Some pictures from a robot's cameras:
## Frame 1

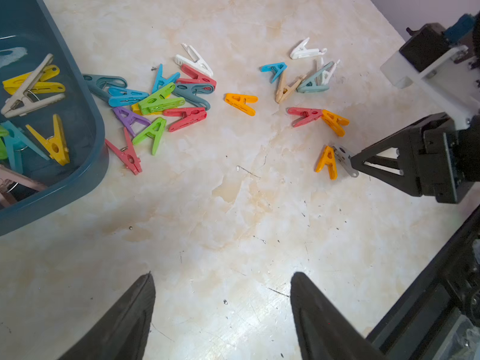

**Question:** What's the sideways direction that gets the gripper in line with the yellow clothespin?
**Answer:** left

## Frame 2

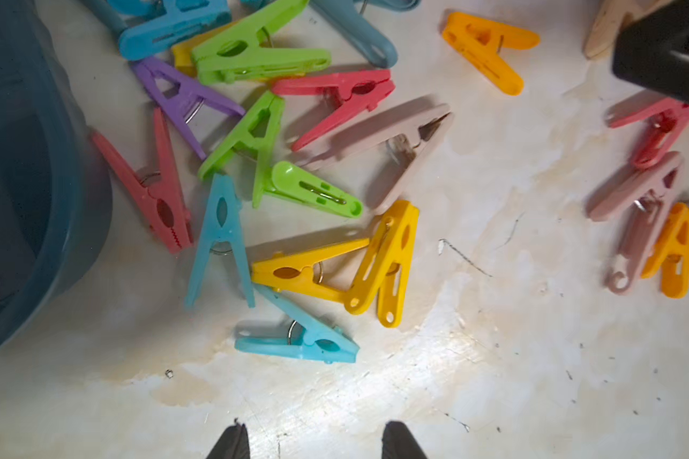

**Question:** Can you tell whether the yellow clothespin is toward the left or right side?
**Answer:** right

